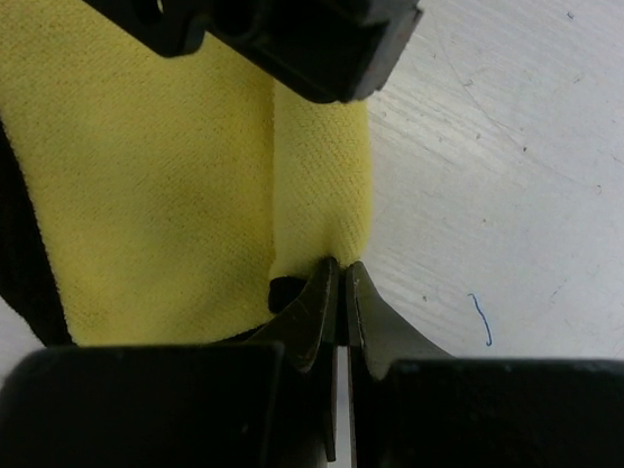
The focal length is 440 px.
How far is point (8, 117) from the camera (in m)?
0.132
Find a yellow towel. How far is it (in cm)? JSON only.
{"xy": [186, 183], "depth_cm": 14.4}
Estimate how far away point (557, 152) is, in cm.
16.3
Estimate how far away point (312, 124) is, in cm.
13.5
